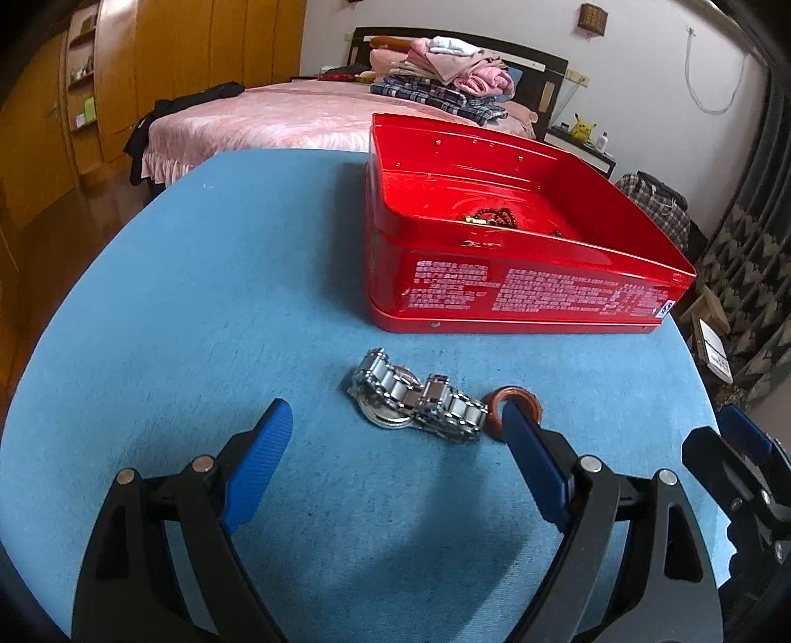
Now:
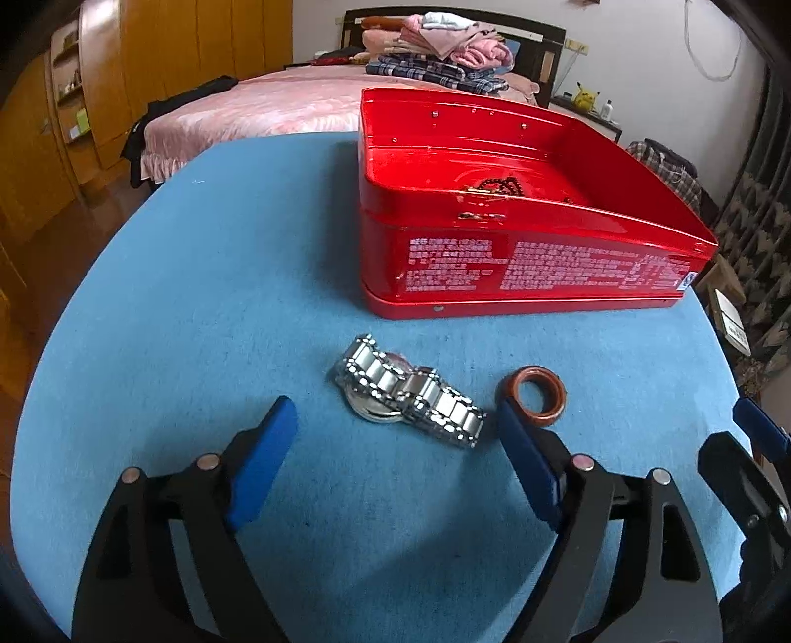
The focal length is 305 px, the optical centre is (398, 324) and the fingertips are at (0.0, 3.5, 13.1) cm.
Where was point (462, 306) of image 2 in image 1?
[457, 324]
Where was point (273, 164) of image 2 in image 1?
[278, 177]
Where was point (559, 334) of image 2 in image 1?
[544, 353]
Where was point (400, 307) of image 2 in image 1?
[402, 322]
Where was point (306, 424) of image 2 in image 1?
[310, 426]
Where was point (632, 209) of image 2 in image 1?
[617, 243]
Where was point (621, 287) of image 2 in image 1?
[602, 313]
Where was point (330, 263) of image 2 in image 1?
[334, 277]
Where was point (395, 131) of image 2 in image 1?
[400, 156]
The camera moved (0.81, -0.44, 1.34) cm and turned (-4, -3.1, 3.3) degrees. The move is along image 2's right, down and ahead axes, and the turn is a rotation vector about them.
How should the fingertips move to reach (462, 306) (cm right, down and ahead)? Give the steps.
In image 1: (457, 324)
Lens distortion: too large to triangulate
Depth: about 14.0 cm
Right of the camera = (x - centre x) * depth / focal length = (462 - 398) * 14.0 / 305 = 2.9 cm
Down from the camera = (y - centre y) * depth / focal length = (306 - 324) * 14.0 / 305 = -0.8 cm
Offset = (right, down, depth) - fingertips = (2.9, -0.8, 14.0) - (0.0, 3.5, 13.1) = (2.9, -4.3, 0.9) cm
Between the fingers? no
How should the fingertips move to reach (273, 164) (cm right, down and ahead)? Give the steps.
In image 1: (278, 177)
Lens distortion: too large to triangulate
Depth: about 25.1 cm
Right of the camera: about -12.2 cm
Down from the camera: about -15.7 cm
Offset = (right, down, depth) - fingertips = (-12.2, -15.7, 25.1) - (0.0, 3.5, 13.1) = (-12.2, -19.2, 12.0) cm
Between the fingers? no
